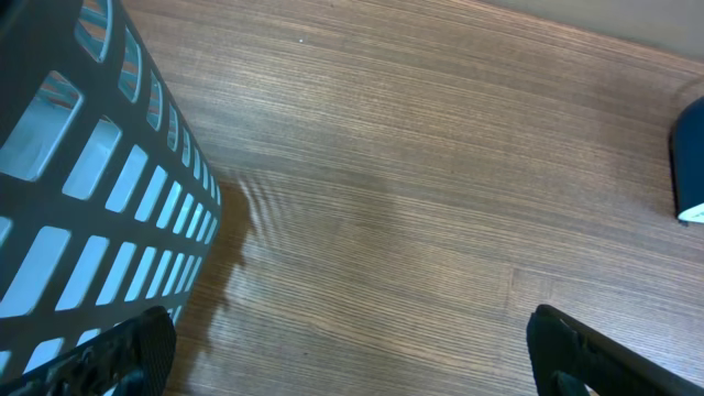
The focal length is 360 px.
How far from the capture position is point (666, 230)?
1.124ft

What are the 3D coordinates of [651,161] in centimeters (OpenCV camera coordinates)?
(30.4, -3.9, 36.1)

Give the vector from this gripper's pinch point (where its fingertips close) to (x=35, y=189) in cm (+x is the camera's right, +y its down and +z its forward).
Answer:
(-8.9, -3.6, 0.4)

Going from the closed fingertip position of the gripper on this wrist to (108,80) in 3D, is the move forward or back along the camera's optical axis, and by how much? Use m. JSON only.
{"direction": "forward", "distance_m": 0.019}

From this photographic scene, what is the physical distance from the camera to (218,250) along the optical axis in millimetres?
315

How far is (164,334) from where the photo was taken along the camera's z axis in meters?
0.092

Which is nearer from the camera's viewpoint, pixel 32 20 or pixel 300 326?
pixel 32 20

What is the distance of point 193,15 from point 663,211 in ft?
1.699

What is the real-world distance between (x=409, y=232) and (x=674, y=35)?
367mm

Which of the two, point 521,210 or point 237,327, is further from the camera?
point 521,210

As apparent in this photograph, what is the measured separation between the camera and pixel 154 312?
8.8 cm

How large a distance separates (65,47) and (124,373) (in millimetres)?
85

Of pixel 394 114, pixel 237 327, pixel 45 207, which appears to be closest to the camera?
pixel 45 207

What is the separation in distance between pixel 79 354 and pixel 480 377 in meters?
0.307

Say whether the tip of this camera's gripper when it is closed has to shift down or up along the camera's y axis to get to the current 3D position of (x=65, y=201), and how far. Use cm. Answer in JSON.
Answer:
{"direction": "up", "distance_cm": 3.3}

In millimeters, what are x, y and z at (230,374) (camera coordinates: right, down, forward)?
(-101, 144, 291)

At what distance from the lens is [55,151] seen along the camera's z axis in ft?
0.337

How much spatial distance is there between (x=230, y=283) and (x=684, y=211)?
42.3 centimetres

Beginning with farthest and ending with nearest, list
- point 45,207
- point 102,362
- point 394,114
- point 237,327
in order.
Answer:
point 394,114, point 237,327, point 45,207, point 102,362

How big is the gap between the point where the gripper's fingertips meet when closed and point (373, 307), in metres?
0.223

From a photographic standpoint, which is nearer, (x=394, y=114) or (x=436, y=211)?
(x=436, y=211)

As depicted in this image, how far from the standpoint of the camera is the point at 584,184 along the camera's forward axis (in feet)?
1.148

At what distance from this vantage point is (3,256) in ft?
0.312

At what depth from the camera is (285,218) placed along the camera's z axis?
1.067 ft

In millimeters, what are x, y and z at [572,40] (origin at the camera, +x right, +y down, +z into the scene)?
(243, -177, 393)

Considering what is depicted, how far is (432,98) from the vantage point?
1.196 ft

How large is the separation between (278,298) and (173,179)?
159 mm
